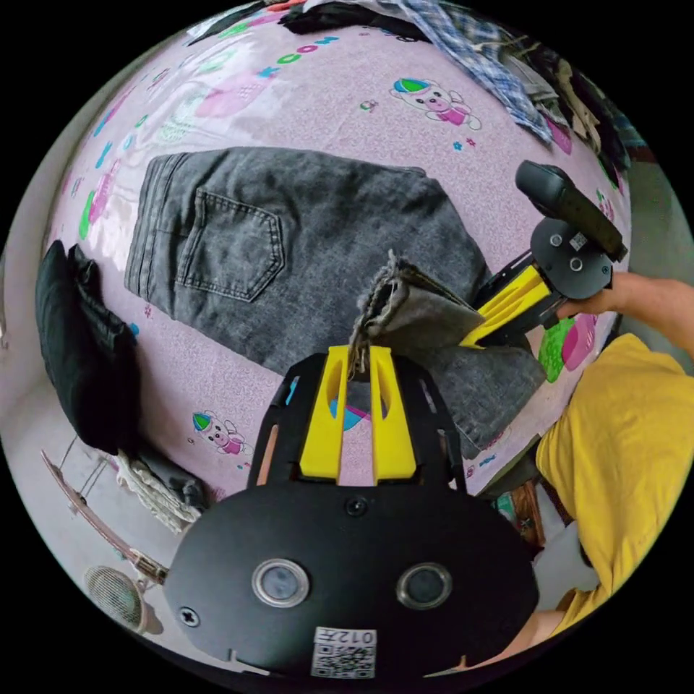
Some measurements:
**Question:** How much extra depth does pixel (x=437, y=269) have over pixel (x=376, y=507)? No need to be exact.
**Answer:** 153 millimetres

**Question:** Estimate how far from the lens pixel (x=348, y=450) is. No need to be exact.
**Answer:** 338 millimetres

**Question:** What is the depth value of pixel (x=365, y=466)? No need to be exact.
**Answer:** 365 millimetres

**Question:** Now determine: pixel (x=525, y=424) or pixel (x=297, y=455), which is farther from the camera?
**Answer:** Pixel (x=525, y=424)

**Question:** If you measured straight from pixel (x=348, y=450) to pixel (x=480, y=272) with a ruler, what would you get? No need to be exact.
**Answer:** 337 millimetres

